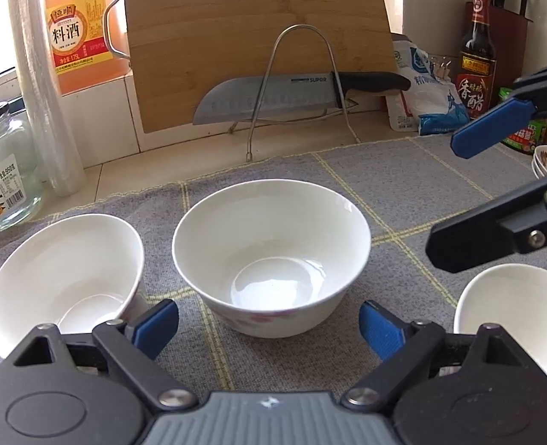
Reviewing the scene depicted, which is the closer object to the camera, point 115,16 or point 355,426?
point 355,426

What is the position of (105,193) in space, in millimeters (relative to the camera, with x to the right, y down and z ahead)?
(-186, -33, 319)

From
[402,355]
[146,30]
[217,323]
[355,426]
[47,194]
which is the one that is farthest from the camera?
[47,194]

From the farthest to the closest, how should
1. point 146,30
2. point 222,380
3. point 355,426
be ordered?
point 146,30 → point 222,380 → point 355,426

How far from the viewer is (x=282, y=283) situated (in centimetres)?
20.4

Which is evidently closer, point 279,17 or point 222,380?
point 222,380

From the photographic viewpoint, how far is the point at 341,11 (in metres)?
0.344

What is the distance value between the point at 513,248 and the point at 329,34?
0.367m

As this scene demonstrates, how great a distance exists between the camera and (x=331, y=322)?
0.182 m

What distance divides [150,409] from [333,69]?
0.384 metres

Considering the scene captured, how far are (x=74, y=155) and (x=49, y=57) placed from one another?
0.123 metres

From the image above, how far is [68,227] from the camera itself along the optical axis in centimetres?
17.8

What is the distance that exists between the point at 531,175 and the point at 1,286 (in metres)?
0.559

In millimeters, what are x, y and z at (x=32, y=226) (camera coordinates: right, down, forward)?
(-257, 3, 270)

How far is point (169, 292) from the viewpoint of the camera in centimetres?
20.4

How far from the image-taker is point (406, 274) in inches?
8.29

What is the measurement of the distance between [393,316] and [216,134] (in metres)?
0.367

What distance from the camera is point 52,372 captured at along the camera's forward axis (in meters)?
0.059

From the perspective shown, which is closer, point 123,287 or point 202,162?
point 123,287

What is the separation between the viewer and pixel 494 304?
5.95 inches

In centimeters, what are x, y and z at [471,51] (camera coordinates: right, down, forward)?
(31.4, -27.2, 38.0)

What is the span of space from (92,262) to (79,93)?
26.1 centimetres

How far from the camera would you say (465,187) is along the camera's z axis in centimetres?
30.0
